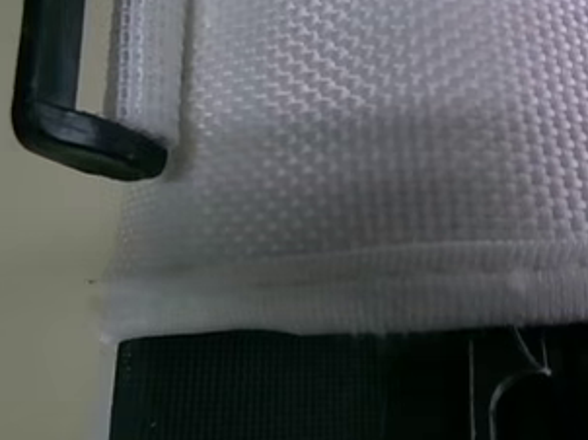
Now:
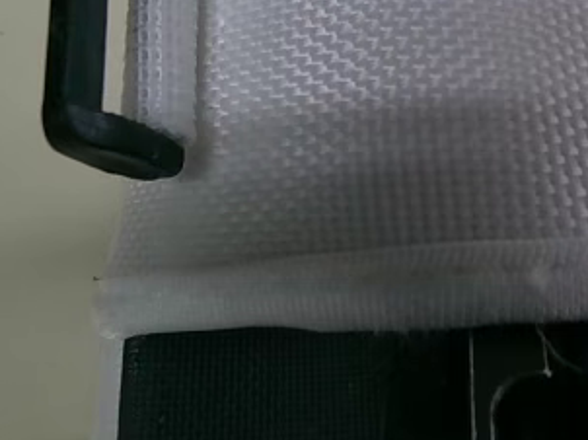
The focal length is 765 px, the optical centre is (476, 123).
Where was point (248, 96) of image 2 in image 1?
[231, 96]
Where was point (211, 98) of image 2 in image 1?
[196, 99]
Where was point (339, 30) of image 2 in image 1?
[321, 29]
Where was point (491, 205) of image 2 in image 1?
[463, 206]
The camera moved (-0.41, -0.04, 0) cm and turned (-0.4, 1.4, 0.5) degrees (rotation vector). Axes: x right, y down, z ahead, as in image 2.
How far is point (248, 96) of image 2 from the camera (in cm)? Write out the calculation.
Match in image 1: (231, 96)
Lens distortion: small
Corrected for the turn = (231, 96) rotated by (0.4, -1.4, -0.5) degrees = (210, 93)
Disparity in x = 210 - 248 = -38 px
Pixels from centre = 210 - 476 = -266 px
Depth = (focal length * move right - pixels from centre * move ahead) / disparity = (765 * (-0.41) - (-266) * 0) / (-38) = (-313.65 - 0) / (-38) = -313.65 / (-38) = 8.3 cm
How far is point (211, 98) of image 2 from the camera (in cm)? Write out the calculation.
Match in image 1: (196, 99)
Lens distortion: small
Corrected for the turn = (196, 99) rotated by (0.4, -1.4, -0.5) degrees = (174, 96)
Disparity in x = 174 - 211 = -37 px
Pixels from centre = 174 - 476 = -302 px
Depth = (focal length * move right - pixels from centre * move ahead) / disparity = (765 * (-0.41) - (-302) * 0) / (-37) = (-313.65 - 0) / (-37) = -313.65 / (-37) = 8.5 cm
